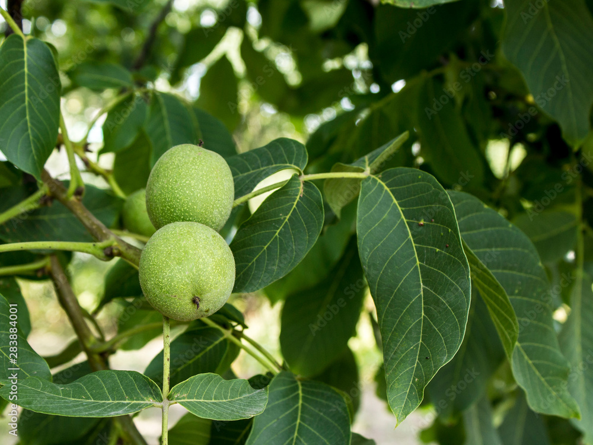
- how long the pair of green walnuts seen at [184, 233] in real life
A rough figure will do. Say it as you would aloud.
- eight centimetres
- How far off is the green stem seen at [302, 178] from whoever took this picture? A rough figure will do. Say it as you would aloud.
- thirty-two centimetres
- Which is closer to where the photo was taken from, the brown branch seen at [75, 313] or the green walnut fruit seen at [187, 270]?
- the green walnut fruit
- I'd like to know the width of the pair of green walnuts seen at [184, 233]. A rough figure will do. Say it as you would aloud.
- four centimetres
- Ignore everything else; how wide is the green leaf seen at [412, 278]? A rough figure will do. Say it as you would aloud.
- five centimetres
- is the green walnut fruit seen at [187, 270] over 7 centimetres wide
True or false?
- false
